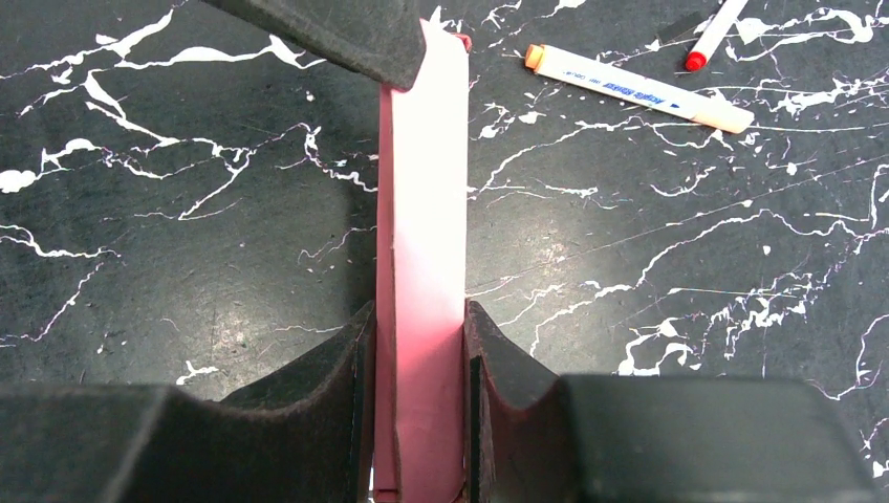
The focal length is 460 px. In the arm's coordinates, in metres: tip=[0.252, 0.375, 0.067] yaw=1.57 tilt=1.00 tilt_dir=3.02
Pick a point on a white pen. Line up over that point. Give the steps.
White pen: at (554, 63)
Where the gripper would land: (421, 309)
Error right in the picture ≈ 0.068 m
Error up in the picture ≈ 0.113 m
Picture right, in the arm's axes = (cos(yaw), sin(yaw)) = (cos(1.57), sin(1.57)) = (0.001, 1.000)
Picture up, in the arm's axes = (-sin(yaw), cos(yaw)) = (-1.000, 0.001)
Move = error right · picture right + error up · picture up = 0.068 · (0.001, 1.000) + 0.113 · (-1.000, 0.001) = (-0.113, 0.068) m
Goal = tip + move = (0.252, 0.375) + (-0.113, 0.068) = (0.139, 0.443) m
Length of the move = √((-0.113)² + 0.068²) = 0.132 m
Lined up before moving (within 0.02 m)? 0.132 ≥ 0.02, so no
